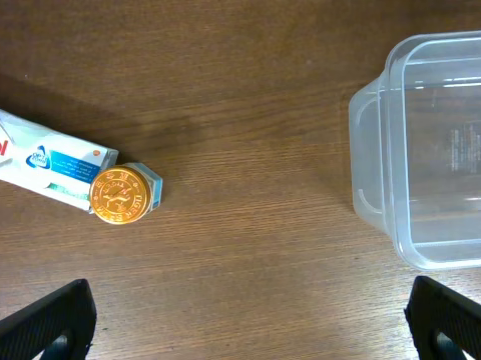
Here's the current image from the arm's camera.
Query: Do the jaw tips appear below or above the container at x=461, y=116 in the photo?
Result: Below
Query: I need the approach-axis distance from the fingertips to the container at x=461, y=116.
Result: 8.2 inches
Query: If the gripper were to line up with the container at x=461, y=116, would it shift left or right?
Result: Right
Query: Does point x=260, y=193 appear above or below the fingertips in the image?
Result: Above
